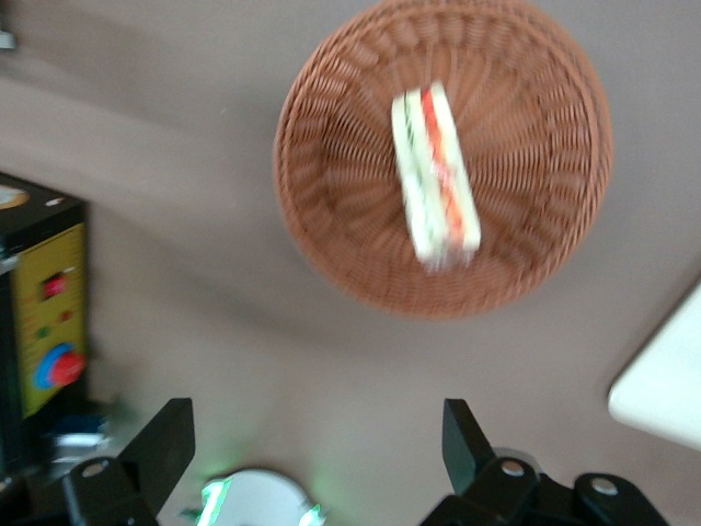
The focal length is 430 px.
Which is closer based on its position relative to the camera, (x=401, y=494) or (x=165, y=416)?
(x=165, y=416)

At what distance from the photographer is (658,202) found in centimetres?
41.6

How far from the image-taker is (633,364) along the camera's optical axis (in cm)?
49.4

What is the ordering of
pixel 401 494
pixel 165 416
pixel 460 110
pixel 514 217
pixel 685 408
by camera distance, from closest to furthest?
1. pixel 165 416
2. pixel 460 110
3. pixel 514 217
4. pixel 685 408
5. pixel 401 494

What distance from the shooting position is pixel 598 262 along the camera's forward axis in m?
0.45

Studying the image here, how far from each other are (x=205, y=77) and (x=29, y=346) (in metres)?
0.35

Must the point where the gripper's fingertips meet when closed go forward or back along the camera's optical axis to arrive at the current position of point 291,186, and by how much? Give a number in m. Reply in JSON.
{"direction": "forward", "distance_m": 0.246}

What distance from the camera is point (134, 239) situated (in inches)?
20.03

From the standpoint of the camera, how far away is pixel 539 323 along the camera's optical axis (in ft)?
1.61

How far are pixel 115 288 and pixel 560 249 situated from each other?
1.714ft

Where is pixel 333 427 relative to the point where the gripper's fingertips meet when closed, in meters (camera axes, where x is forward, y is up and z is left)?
(0.439, -0.174, 0.016)

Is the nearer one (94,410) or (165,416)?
(165,416)

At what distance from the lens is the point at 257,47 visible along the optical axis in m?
0.40

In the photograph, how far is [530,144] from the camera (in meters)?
0.40

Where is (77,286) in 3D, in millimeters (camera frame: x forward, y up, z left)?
(518, -22, 339)

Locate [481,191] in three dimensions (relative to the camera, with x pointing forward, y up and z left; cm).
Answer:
(42.2, 7.7, -12.7)

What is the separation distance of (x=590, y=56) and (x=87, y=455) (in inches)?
31.01

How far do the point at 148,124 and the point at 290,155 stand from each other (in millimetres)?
172

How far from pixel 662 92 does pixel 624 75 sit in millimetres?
37

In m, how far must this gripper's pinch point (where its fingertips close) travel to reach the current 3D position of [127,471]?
0.07

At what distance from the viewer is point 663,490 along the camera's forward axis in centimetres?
57.6

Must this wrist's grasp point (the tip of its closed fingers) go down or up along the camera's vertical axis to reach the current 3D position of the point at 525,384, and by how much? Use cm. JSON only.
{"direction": "down", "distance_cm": 9.2}

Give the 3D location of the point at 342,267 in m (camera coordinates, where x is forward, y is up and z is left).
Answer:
(0.446, 0.001, 0.012)

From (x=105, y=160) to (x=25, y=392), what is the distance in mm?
281

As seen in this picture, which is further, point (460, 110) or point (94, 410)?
point (94, 410)

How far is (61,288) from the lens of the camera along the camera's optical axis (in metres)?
0.49

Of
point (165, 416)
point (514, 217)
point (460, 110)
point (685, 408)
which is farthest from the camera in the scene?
point (685, 408)
